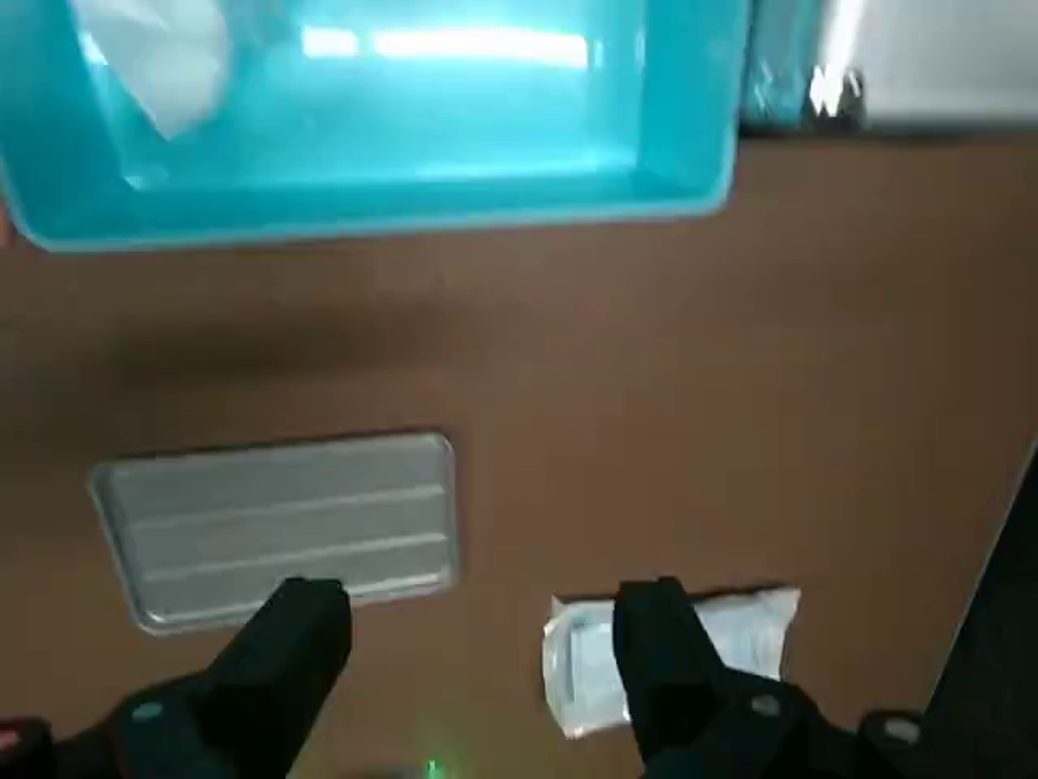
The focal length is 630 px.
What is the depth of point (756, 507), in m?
0.543
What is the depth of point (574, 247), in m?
0.410
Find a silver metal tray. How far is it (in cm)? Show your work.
Position in the image: (206, 531)
Endpoints: (113, 549), (455, 517)
Size in pixels = √((455 - 113)² + (549 - 517)²) = 343 px
Real size ≈ 23.3 cm
Depth = focal length × real size / size in pixels = 630 × 23.3 / 343 = 42.8 cm
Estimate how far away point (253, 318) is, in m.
0.383
